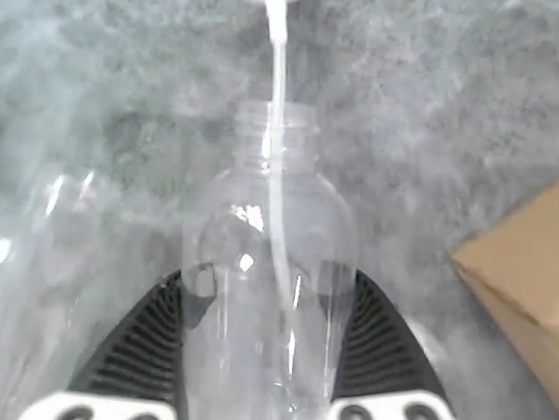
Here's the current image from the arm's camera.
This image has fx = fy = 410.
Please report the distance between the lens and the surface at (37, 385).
Approximately 5.8 inches.
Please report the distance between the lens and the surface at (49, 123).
Approximately 5.2 inches.
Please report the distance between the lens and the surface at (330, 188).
Approximately 5.3 inches.
